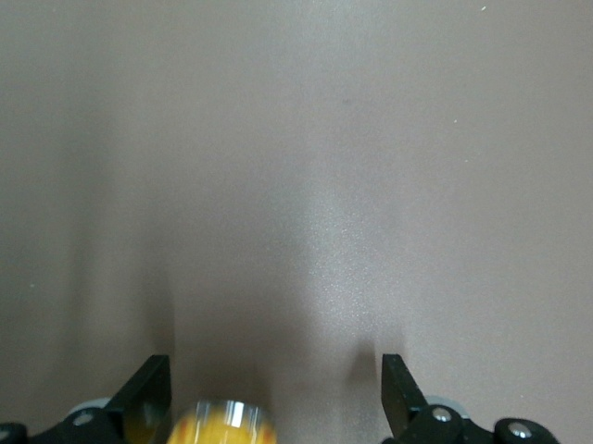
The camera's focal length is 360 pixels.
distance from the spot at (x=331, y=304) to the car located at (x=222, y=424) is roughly 62 mm
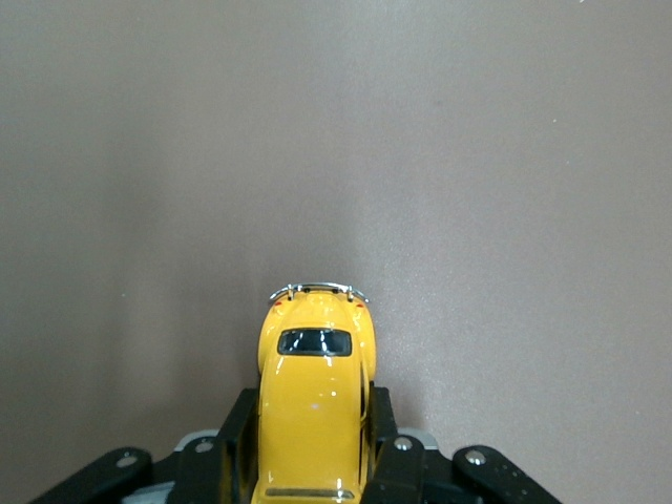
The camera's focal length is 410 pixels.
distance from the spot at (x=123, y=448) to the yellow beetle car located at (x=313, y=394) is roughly 55 mm
